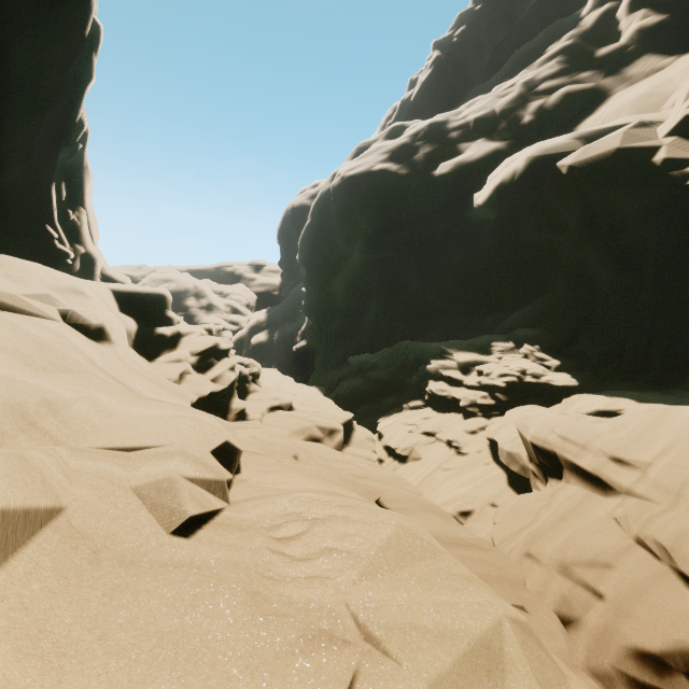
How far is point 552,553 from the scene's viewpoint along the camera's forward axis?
759 cm

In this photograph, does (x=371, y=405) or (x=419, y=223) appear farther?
(x=419, y=223)

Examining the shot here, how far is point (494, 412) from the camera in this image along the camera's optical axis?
1667cm

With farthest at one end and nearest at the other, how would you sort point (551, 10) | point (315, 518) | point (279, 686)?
point (551, 10) > point (315, 518) > point (279, 686)

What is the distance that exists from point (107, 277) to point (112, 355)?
26.0 metres

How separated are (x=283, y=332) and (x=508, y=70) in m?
54.9

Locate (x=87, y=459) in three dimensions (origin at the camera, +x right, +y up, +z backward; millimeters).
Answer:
(-1629, -727, -2186)

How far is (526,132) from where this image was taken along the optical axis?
31.6 m

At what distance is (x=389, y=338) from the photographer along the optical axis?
36125 millimetres

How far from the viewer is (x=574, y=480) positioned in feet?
30.7

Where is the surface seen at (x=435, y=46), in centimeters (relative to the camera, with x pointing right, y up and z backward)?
(1565, 5120, -5925)

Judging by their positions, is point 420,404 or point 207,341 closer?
point 207,341

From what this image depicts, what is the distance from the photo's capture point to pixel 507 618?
1.97m

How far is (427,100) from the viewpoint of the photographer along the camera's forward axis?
5650cm

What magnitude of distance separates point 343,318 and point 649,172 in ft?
112

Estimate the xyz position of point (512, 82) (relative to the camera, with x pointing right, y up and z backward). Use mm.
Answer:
(18248, 28392, -37312)

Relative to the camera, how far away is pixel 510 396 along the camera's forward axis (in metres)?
17.1

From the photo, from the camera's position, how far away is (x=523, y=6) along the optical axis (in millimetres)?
51844

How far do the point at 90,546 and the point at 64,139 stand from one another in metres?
22.1

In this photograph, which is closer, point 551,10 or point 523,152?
point 523,152

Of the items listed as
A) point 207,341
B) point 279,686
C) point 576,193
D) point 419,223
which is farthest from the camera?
point 419,223

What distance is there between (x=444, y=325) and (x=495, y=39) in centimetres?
5433

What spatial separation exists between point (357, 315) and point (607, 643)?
39.6 meters
